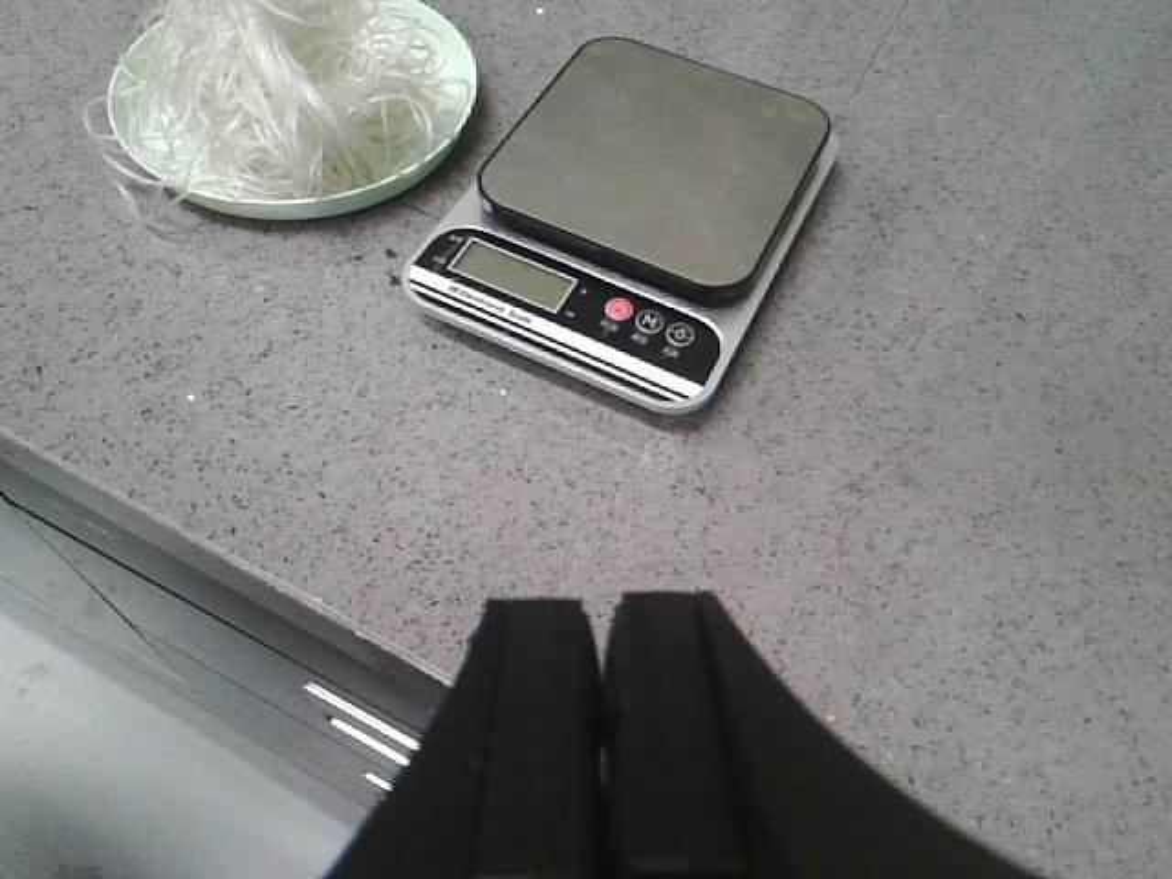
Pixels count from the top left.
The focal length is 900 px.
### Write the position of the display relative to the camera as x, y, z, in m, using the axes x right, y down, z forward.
[-0.042, -0.069, 0.402]

